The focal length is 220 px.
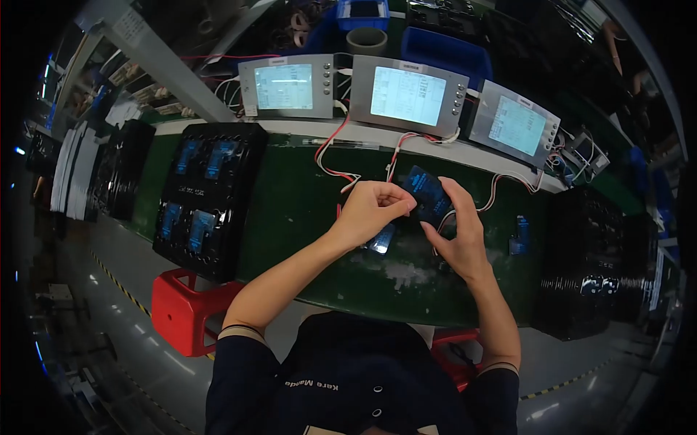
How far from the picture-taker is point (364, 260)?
0.36 m

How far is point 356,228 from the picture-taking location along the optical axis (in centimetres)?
26.0

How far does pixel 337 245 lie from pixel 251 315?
164 millimetres

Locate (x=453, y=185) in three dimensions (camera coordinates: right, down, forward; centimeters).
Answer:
(12.9, -3.9, 25.2)

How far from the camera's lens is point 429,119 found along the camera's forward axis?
1.097ft

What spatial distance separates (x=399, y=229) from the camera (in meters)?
0.36

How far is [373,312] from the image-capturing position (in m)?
0.35

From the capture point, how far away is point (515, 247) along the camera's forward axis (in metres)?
0.34

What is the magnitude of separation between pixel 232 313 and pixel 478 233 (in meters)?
0.36

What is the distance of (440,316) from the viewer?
1.125ft

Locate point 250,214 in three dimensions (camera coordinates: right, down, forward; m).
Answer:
(-0.182, -0.005, 0.388)

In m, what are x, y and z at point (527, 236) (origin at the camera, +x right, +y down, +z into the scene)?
(0.351, 0.037, 0.332)

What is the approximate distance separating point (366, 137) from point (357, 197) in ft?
0.64

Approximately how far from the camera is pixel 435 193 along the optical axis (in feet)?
0.93

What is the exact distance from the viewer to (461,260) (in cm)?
26.0

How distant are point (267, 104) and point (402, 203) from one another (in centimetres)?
31.6
